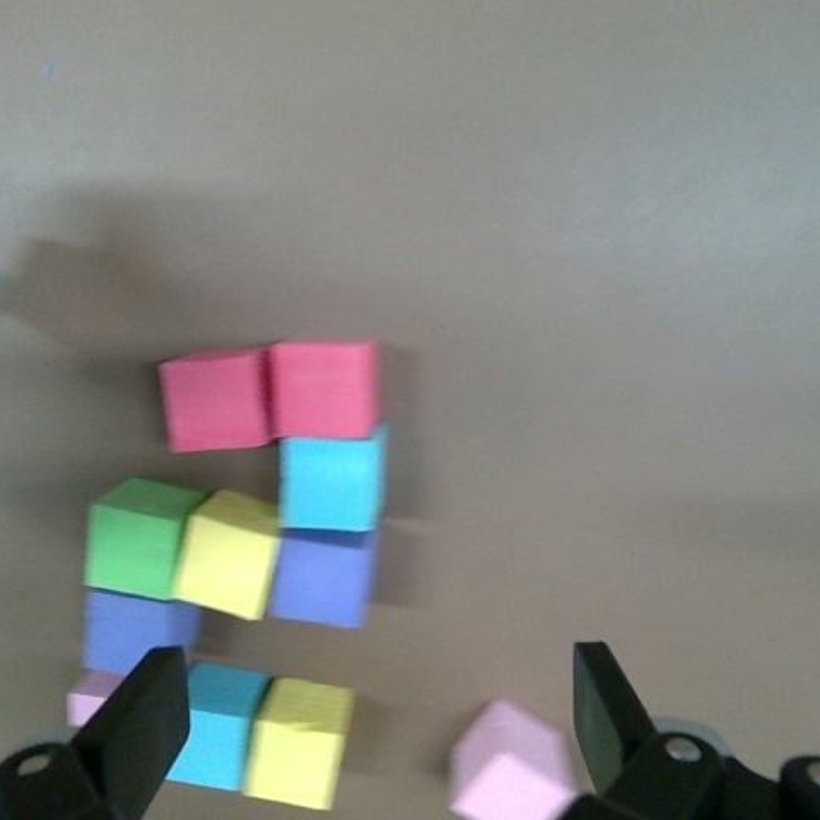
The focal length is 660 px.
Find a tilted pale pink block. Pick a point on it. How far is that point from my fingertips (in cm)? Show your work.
Where the fingertips would meet: pixel (382, 653), depth ≈ 16.4 cm
Tilted pale pink block: pixel (508, 771), depth ≈ 46.4 cm
Forward = object depth − fingertip depth = 46.4 − 16.4 = 30.0 cm
Right of the fingertips ≈ 6.9 cm
Down from the fingertips ≈ 19.4 cm
Distance = √(forward² + right² + down²) = √(30.0² + 6.9² + 19.4²) = 36.4 cm
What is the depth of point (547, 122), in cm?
43.8
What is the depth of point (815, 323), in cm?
45.4
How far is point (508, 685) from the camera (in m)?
0.519
